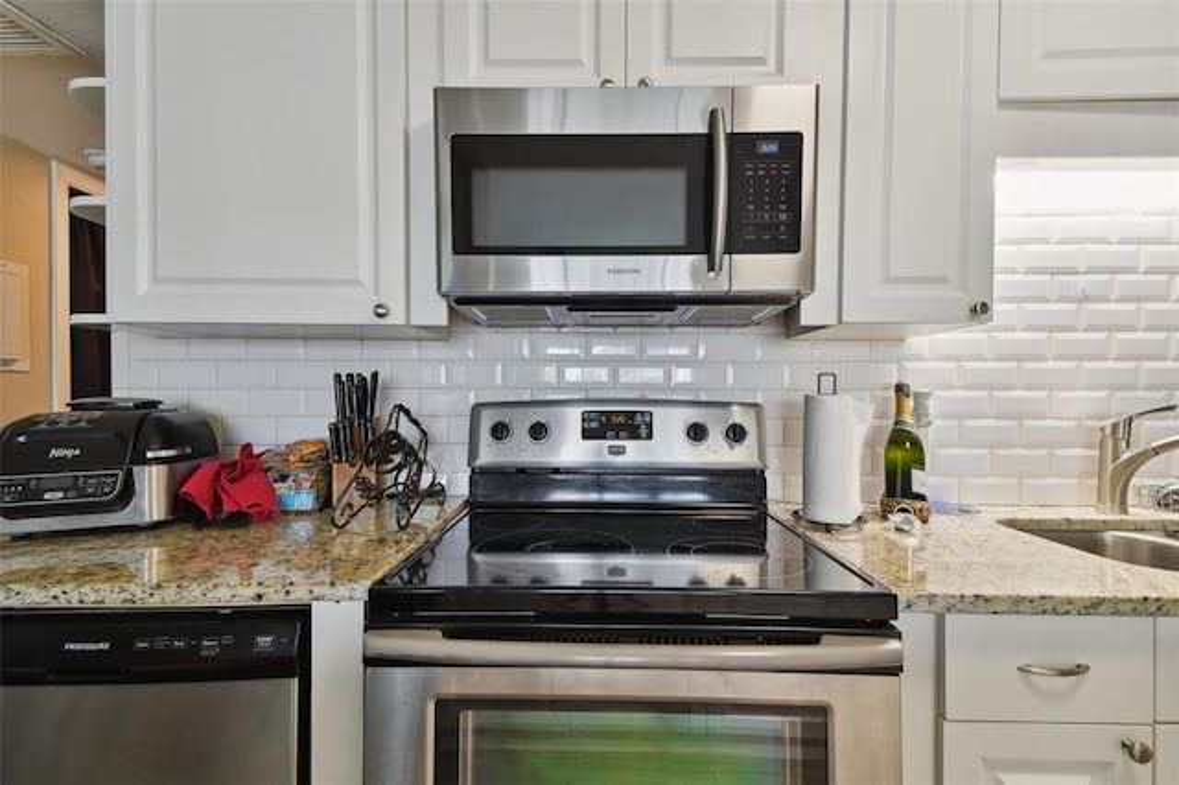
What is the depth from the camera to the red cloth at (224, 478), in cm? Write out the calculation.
Edges: (180, 496), (261, 456)
Actual size parallel to the image plane ≈ 19.9 cm
Size in the image = √((261 - 180)² + (496 - 456)²) = 90 px
Focal length ≈ 570 px
Distance = focal length × actual size / size in the image = 570 × 19.9 / 90 = 126.0 cm
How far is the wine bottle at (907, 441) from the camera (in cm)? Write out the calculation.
Edges: (904, 382), (904, 500)
Actual size parallel to the image plane ≈ 28.3 cm
Size in the image = 500 - 382 = 118 px
Distance = focal length × actual size / size in the image = 570 × 28.3 / 118 = 136.7 cm
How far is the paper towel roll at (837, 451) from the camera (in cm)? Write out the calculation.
Edges: (839, 394), (833, 525)
Actual size parallel to the image plane ≈ 28.2 cm
Size in the image = √((839 - 833)² + (525 - 394)²) = 131 px
Distance = focal length × actual size / size in the image = 570 × 28.2 / 131 = 122.7 cm
